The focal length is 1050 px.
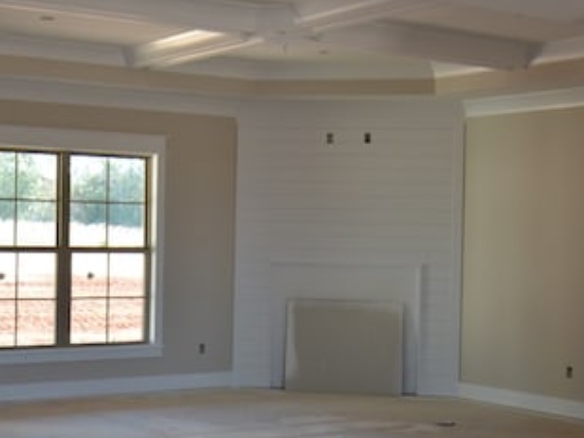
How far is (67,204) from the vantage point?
27.9ft

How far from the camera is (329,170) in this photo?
9.38 meters

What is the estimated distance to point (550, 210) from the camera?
8739 mm

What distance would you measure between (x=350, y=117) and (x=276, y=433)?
124 inches

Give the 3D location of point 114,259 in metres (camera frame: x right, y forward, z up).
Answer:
(-1.50, 8.79, -0.34)

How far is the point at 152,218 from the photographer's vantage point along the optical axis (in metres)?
8.94

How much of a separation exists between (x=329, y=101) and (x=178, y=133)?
4.51ft

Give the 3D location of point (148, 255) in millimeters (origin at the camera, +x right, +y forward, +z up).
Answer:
(-1230, 8965, -317)

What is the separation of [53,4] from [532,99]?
4.31 m

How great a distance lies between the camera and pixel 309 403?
8.64 metres

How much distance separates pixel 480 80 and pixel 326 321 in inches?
97.0

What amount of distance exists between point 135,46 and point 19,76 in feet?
2.99

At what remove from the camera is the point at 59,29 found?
7.24 meters

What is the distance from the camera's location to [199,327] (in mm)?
9153

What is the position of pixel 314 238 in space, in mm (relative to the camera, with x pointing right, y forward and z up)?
(195, 9391, -175)

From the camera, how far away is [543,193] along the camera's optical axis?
880cm

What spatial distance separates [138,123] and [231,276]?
1.61m

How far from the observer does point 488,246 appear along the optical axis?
30.2 ft
